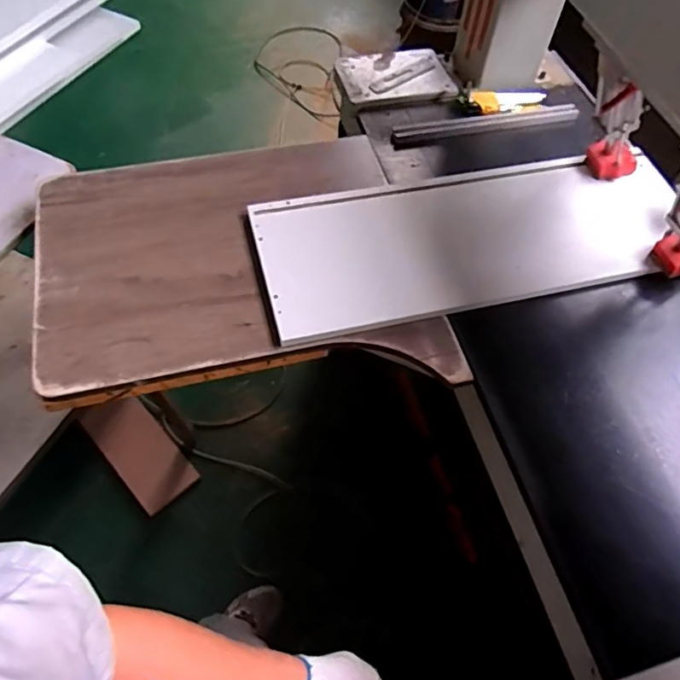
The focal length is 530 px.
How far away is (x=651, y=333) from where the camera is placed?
3.249 ft

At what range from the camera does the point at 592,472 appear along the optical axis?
2.505 feet

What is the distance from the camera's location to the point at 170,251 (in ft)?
3.057

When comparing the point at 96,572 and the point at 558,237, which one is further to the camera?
the point at 96,572

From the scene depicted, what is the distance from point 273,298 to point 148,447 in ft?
2.878

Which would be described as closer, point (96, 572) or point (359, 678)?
point (359, 678)

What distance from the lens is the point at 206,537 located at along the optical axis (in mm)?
1464

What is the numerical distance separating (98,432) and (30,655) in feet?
4.454

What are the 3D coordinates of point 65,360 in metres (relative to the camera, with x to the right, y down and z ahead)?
(-0.421, 0.032, 0.820)

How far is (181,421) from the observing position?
5.104 ft

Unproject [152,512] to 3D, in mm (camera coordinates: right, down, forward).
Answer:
(-523, 480, 1474)

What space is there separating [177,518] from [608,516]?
1.147 m

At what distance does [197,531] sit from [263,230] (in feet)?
3.044

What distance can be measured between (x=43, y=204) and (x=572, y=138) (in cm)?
108.1

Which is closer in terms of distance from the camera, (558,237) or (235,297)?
(235,297)

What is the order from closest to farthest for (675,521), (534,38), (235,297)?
(675,521)
(235,297)
(534,38)

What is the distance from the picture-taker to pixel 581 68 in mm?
1310

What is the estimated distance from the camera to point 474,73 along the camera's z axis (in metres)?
1.269

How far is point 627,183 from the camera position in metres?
1.070

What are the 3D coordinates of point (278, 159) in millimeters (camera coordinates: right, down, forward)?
(-119, -351, 1052)

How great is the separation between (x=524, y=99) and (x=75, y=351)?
3.528 ft

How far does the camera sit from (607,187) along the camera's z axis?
106.7cm

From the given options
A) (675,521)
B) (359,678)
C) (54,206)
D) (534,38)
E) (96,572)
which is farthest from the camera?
(96,572)
